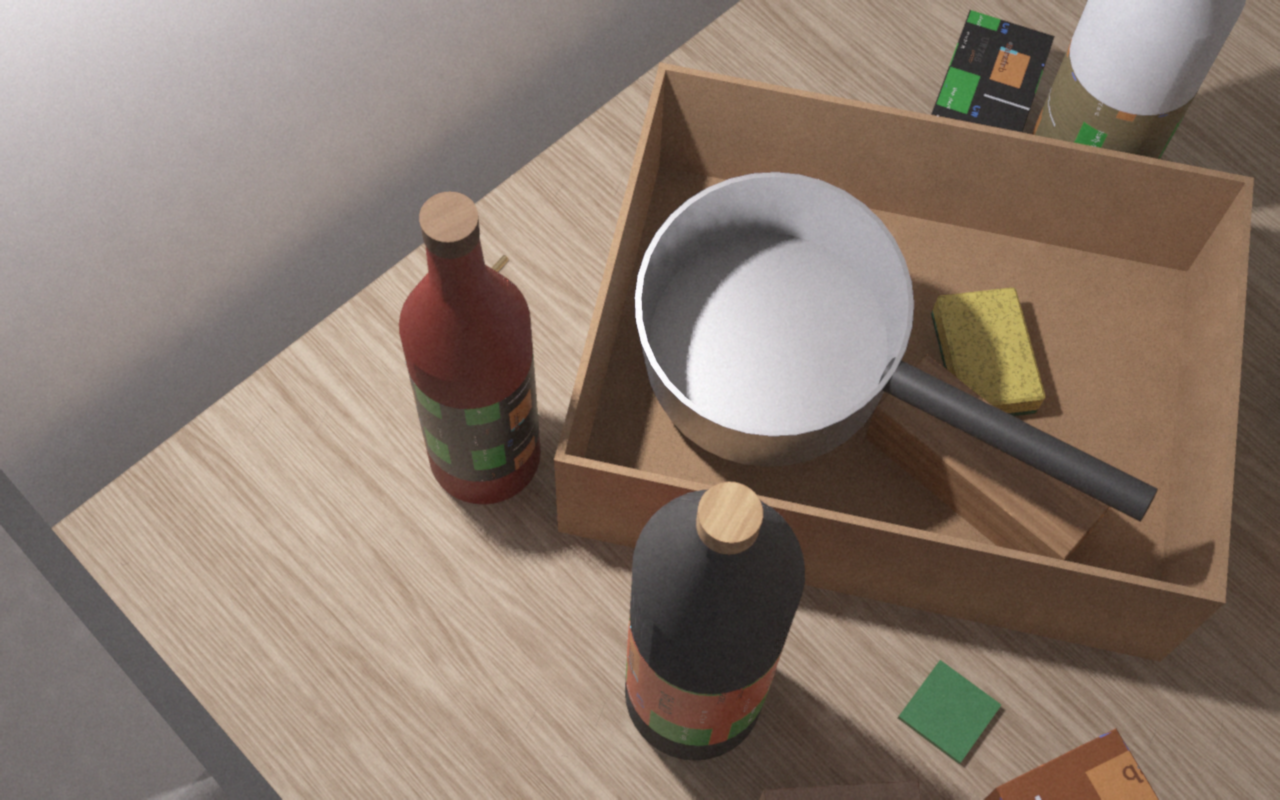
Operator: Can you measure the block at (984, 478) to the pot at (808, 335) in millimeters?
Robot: 149
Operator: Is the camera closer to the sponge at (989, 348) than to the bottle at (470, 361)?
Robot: no
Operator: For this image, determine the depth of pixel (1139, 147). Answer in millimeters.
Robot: 1083
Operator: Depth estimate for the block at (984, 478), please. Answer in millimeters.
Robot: 1046
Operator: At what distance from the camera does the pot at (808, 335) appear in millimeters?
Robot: 1088
